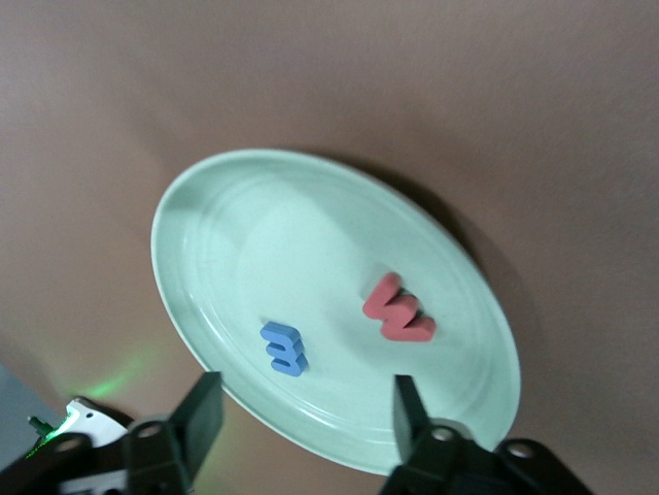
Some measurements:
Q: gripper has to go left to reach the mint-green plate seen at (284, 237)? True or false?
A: true
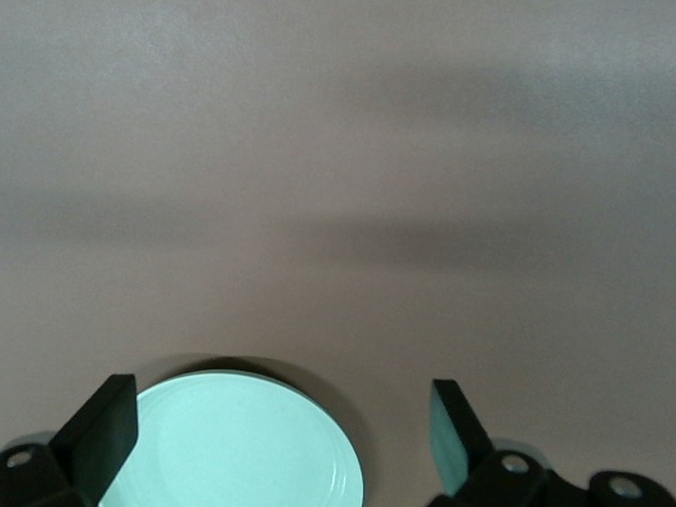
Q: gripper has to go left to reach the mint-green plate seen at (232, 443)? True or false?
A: true
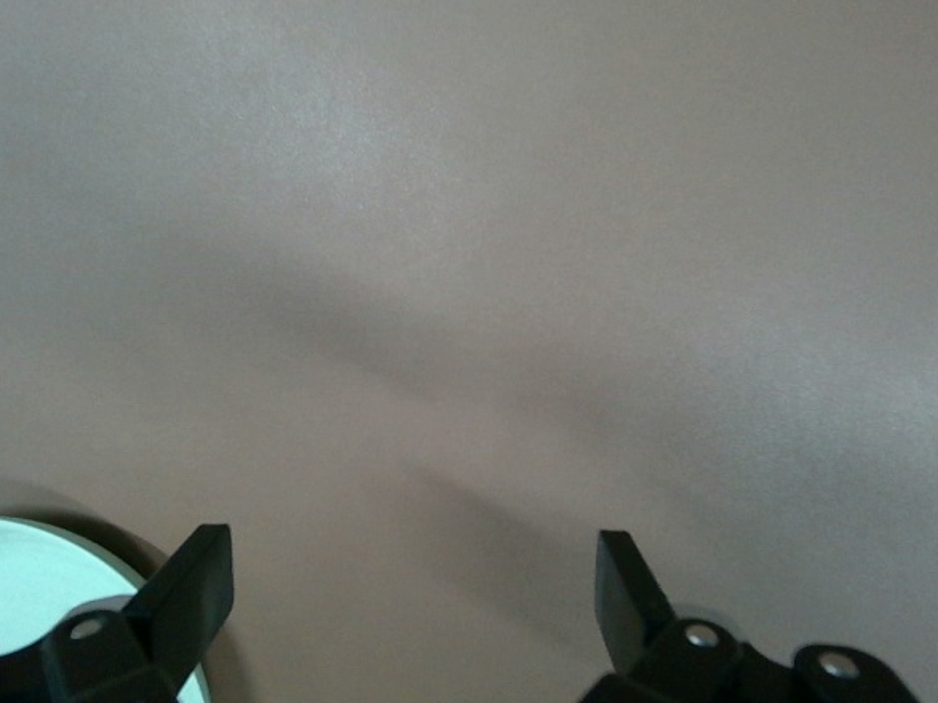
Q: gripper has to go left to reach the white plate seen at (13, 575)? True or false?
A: true
